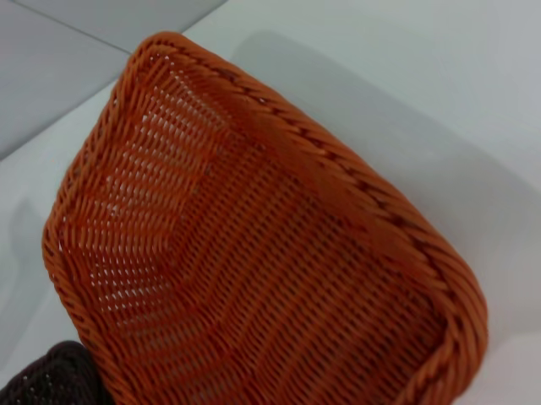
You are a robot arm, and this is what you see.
[request] Camera-to-surface at 123,101 range (centimeters)? Answer in a sentence.
[reply] As far as I can tell, the surface at 123,101 is 35.0 cm from the camera.
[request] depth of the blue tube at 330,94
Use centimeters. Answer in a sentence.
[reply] This image doesn't seem to have a blue tube in it.
[request] Where in the image can you see the orange basket?
[reply] 254,245
